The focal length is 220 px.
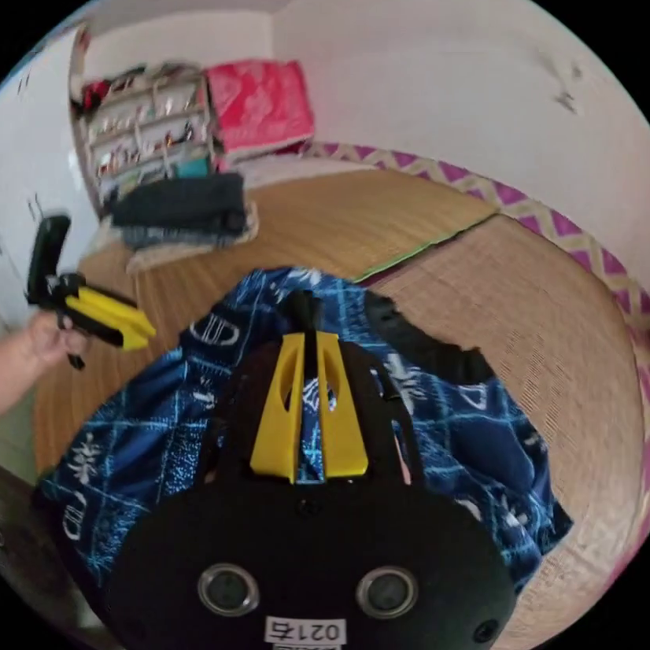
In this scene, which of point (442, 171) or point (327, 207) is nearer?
point (327, 207)

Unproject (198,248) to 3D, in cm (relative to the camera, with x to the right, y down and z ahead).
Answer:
(-43.5, -27.2, 67.7)

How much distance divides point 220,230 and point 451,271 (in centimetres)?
76.5

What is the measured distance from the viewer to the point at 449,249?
2.460 ft

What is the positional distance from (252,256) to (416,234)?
2.023ft

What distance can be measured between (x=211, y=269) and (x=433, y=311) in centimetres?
62.3

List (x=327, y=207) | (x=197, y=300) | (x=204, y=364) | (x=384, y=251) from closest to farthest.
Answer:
(x=204, y=364), (x=197, y=300), (x=384, y=251), (x=327, y=207)

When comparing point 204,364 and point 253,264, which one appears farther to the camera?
point 253,264

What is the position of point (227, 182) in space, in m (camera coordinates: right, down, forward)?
(-0.318, -0.478, 0.619)

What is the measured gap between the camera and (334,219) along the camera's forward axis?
85.2 centimetres

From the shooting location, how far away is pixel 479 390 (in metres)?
0.31

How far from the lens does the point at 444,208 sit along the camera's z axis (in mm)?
1092

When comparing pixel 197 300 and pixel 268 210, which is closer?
pixel 197 300

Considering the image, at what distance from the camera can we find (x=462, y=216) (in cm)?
103.4

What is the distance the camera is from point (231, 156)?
2.01 metres

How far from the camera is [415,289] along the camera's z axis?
57.3cm

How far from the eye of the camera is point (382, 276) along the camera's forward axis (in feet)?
1.97

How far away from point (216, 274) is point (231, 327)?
27.9 centimetres

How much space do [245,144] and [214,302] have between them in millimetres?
2536

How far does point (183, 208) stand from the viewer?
0.58m

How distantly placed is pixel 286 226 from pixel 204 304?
47.5 cm

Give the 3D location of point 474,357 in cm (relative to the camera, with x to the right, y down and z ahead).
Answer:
(26.1, 5.3, 33.5)

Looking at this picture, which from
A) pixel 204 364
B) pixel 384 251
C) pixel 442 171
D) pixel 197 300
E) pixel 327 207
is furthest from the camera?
pixel 442 171
